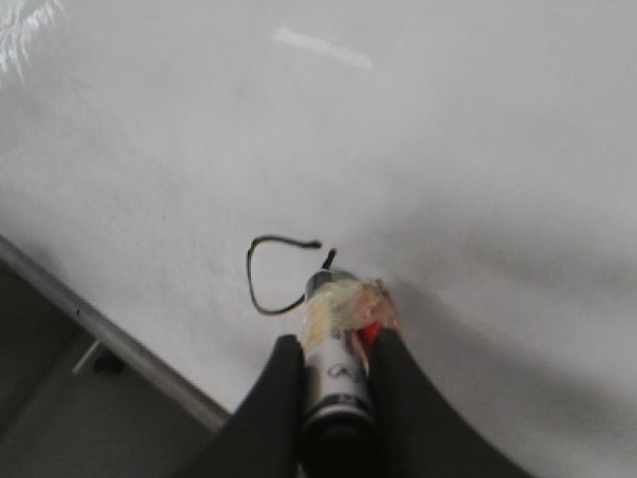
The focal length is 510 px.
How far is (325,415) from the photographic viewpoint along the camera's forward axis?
0.290 feet

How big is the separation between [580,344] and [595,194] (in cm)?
4.9

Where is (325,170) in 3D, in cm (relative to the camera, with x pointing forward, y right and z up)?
(19.9, 0.3, 2.7)

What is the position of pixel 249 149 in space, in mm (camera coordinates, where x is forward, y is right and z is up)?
(217, -29, 38)

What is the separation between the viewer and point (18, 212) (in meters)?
0.35

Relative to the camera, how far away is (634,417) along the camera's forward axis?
163mm

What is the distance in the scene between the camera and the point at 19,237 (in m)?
0.36

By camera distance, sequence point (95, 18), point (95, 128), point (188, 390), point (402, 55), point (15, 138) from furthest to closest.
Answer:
point (15, 138) > point (188, 390) > point (95, 128) > point (95, 18) > point (402, 55)

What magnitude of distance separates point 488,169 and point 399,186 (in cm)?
3.2

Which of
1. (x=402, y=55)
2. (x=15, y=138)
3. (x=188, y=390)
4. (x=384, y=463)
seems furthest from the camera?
(x=15, y=138)

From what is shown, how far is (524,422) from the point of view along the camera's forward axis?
184 millimetres

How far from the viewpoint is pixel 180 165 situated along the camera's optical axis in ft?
0.80

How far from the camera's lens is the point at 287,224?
0.714 ft

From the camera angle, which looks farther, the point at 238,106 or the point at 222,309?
the point at 222,309

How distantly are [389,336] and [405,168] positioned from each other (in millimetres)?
87

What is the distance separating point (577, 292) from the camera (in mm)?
161

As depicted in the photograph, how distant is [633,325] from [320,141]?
121 millimetres

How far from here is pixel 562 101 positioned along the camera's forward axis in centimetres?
14.8

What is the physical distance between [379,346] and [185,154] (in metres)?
0.17

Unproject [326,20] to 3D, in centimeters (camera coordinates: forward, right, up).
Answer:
(18.1, 0.3, 7.7)

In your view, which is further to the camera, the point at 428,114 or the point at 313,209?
the point at 313,209

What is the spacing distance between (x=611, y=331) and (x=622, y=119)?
64 millimetres

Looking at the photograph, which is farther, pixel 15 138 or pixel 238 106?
pixel 15 138
